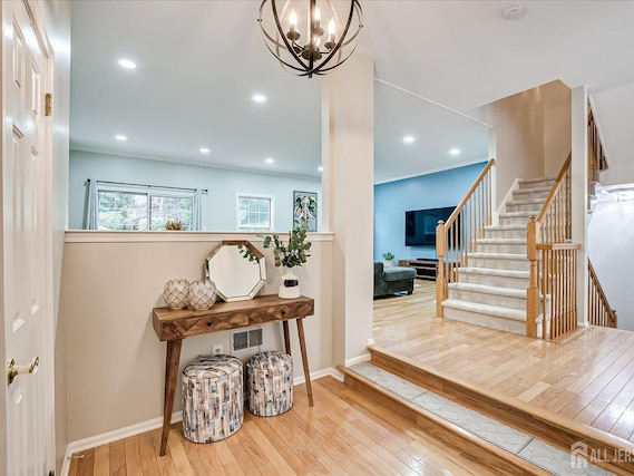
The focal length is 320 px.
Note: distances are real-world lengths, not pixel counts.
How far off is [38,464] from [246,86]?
3.42 metres

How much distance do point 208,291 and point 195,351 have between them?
544mm

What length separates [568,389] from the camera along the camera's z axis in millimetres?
2050

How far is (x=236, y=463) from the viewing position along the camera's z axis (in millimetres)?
1795

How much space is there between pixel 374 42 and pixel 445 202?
5.50 metres

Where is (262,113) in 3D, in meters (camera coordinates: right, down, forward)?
(-0.72, -1.66, 4.33)

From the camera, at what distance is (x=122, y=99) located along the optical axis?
3.97 meters

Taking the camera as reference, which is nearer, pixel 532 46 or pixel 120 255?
pixel 120 255

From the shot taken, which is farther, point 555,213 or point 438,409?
point 555,213

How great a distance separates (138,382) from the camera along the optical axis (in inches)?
83.2

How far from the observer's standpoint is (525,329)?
322cm

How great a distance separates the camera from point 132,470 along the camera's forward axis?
5.83 feet

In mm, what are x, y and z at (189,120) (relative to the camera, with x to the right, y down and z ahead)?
(-1798, -1667, 4671)

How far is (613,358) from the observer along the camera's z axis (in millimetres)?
2560

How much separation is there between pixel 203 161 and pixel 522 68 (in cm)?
588

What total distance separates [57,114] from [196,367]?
5.16 ft

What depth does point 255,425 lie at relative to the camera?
2.14 m

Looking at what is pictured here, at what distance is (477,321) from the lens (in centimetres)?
367

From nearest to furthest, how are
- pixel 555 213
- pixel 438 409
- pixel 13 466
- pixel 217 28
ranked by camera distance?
pixel 13 466 < pixel 438 409 < pixel 217 28 < pixel 555 213

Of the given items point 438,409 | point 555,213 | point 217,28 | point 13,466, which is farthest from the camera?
point 555,213

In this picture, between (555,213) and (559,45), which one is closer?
(559,45)

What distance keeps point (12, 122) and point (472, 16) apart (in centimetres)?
275

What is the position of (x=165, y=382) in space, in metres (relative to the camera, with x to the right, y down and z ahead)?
(-0.96, 0.92, 2.09)
